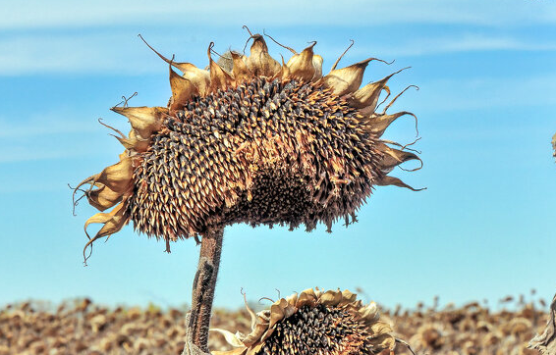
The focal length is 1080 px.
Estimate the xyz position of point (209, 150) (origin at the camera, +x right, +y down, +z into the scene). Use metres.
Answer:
(-0.21, -0.08, 3.31)

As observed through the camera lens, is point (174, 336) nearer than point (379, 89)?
No

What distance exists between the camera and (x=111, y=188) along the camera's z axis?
134 inches

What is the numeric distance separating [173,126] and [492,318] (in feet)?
41.6

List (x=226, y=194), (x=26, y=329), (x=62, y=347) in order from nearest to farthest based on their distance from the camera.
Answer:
1. (x=226, y=194)
2. (x=62, y=347)
3. (x=26, y=329)

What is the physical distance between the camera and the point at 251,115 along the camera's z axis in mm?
3342

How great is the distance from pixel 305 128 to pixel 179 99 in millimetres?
406

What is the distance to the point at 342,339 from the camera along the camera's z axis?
147 inches

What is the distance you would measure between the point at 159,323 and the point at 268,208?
1198 centimetres

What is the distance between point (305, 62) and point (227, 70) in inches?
9.7

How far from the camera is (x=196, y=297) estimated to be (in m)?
3.35

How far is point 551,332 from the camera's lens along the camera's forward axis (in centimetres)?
406

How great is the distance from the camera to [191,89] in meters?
3.37

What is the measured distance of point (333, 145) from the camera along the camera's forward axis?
3358 mm

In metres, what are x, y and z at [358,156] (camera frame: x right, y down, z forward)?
(0.25, -0.07, 3.42)

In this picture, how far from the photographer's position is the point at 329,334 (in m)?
3.74

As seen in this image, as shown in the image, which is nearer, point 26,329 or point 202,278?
point 202,278

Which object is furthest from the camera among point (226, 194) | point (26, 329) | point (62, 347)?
point (26, 329)

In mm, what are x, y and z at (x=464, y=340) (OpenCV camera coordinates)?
(2250, 1975, 13030)

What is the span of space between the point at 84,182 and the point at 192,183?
1.18 ft

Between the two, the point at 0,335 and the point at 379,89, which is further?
the point at 0,335

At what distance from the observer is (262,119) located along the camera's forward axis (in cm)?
334

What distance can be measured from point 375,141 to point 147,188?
2.44ft
